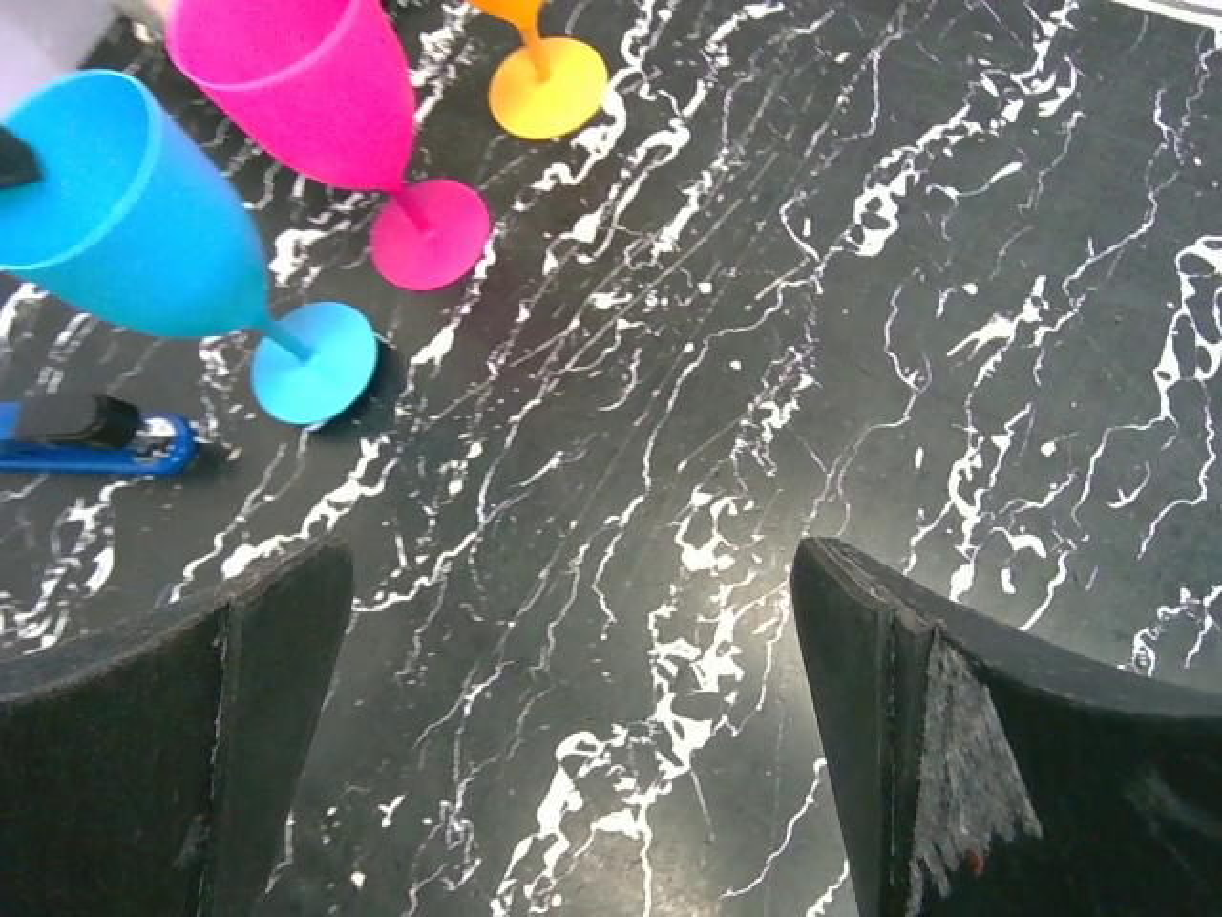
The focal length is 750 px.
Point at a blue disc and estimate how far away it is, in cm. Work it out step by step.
Position in the image: (308, 392)
Endpoints: (268, 410), (362, 316)
Size in the image = sqrt((362 - 268)**2 + (410 - 316)**2) = 133 px
Real size ~ 7.5 cm
Depth = focal length * real size / size in the image = 750 * 7.5 / 133 = 42.3 cm
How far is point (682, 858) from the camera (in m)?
0.34
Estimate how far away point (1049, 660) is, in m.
0.09
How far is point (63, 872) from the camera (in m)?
0.07
